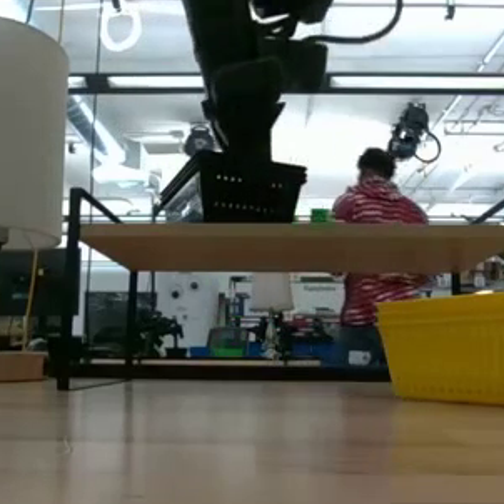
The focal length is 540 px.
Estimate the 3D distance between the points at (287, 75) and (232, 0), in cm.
10.9
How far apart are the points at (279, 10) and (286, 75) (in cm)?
12.7
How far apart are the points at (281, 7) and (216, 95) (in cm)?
14.5
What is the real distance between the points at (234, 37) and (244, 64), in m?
0.077
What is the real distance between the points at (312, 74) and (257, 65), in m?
0.091
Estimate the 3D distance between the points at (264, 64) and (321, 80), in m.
0.096
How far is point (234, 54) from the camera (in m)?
0.463
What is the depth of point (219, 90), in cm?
40.5
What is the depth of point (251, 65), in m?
0.403
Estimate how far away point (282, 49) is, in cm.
47.2
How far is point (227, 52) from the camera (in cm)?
46.3
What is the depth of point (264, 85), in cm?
40.6
